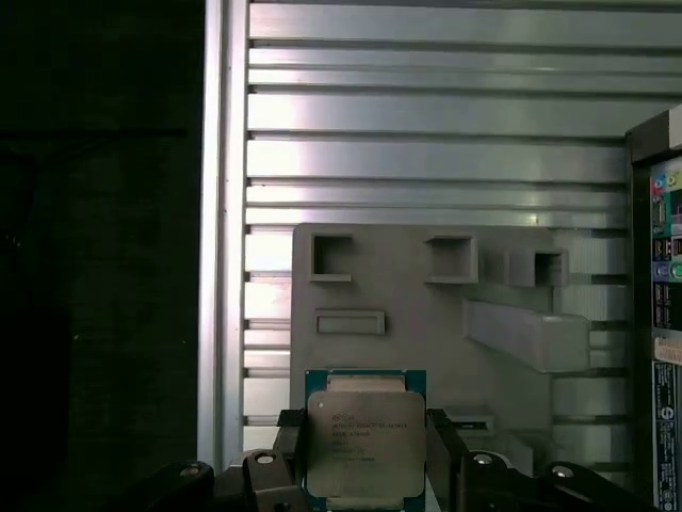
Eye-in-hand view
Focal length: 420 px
the grey plastic tray at <405, 289> distance to camera: 349 mm
foreground pick, the cpu at <364, 442> vs the spot at pixel <292, 79>: The cpu at <364, 442>
closer: the spot at pixel <351, 101> or the spot at pixel <87, 49>: The spot at pixel <351, 101>
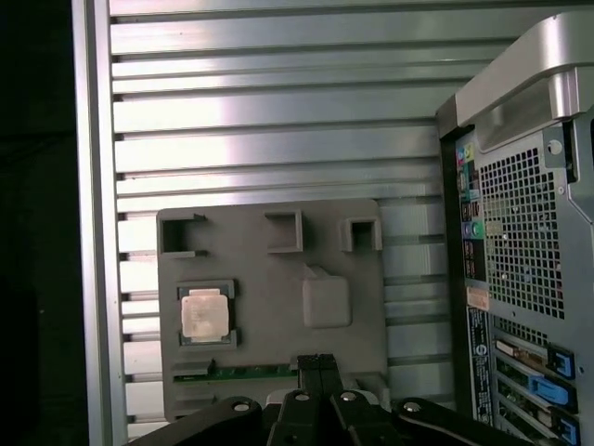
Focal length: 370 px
the spot at pixel <354, 229> distance to camera: 350 mm
foreground pick, the spot at pixel <399, 308> vs the spot at pixel <24, 152>: The spot at pixel <399, 308>
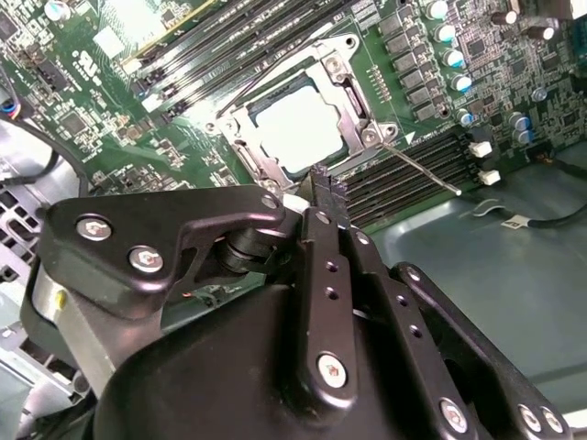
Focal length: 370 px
the retention lever at <422, 169> distance to camera: 224 mm
foreground pick, the spot at pixel <404, 327> vs the spot at pixel <382, 100>: The spot at pixel <404, 327>
